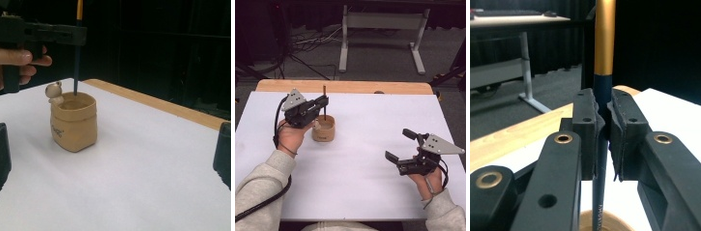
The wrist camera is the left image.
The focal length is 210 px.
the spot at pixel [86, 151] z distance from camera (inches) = 13
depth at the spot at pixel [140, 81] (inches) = 64
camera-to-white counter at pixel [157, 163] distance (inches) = 13
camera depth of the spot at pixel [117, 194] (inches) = 10
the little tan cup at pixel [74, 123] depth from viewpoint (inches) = 12
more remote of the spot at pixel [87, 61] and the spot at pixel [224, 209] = spot at pixel [87, 61]
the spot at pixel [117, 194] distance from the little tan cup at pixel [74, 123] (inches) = 5
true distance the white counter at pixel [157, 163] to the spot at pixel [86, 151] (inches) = 4
